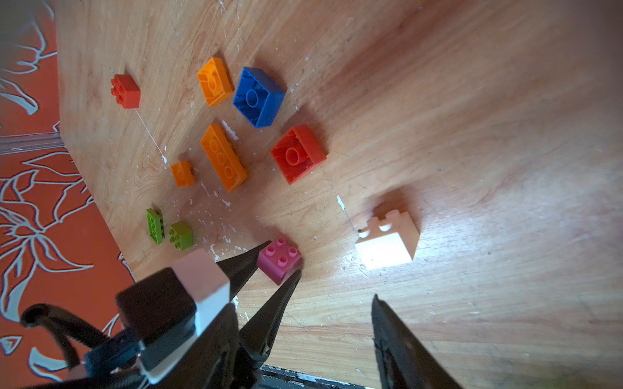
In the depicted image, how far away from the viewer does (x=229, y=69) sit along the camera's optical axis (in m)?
0.212

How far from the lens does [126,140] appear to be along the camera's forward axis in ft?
1.336

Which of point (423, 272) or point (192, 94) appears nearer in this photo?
point (423, 272)

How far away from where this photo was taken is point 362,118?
154 mm

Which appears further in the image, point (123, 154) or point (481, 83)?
point (123, 154)

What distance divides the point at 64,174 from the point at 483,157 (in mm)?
1079

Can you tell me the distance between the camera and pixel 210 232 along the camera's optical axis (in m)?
0.327

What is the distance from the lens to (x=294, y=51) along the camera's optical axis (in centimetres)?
16.9

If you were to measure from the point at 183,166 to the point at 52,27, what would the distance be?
1.628 ft

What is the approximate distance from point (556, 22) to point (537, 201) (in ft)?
0.258

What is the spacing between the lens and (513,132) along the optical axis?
0.113 meters

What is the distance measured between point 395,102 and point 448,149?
0.042 meters

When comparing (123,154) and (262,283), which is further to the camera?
(123,154)

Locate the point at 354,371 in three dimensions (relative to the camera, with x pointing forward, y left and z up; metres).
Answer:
(0.237, -0.054, -0.185)

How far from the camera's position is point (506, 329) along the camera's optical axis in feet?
0.464

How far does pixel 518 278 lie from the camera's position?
0.427ft

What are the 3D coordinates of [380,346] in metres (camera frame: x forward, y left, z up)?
(0.089, -0.031, -0.060)
